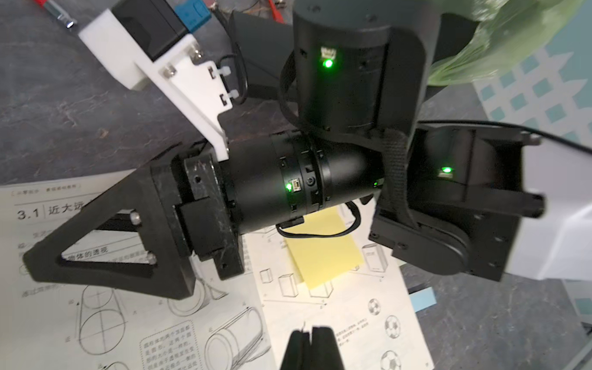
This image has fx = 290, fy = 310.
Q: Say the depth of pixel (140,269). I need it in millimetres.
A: 156 millimetres.
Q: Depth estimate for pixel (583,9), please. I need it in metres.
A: 0.549 metres.
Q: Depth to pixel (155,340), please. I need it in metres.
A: 0.226 metres.
